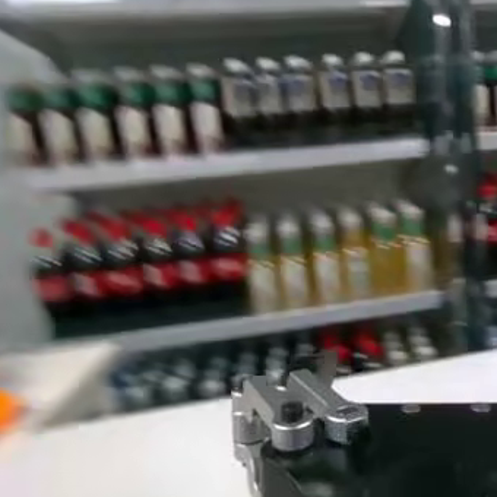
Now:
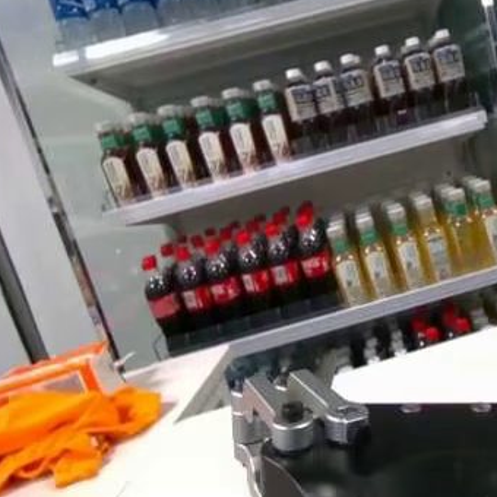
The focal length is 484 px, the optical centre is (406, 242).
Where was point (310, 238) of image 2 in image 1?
[228, 238]
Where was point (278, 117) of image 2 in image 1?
[213, 107]
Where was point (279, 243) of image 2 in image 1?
[195, 238]
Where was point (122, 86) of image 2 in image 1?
[43, 37]
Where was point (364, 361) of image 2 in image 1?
[267, 372]
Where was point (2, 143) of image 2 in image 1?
out of view
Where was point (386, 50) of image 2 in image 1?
[336, 60]
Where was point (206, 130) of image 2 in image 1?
[131, 107]
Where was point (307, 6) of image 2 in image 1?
[263, 0]
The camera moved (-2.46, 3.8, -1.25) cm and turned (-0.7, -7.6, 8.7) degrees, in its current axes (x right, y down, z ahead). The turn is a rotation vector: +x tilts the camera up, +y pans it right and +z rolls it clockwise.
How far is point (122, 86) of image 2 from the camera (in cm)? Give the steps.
Same point in image 1: (43, 37)
Lens distortion: too large to triangulate
Depth by eye ≈ 122.2 cm
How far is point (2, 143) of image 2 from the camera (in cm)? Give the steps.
Same point in image 1: out of view, so can't triangulate
Depth by eye ≈ 152.8 cm
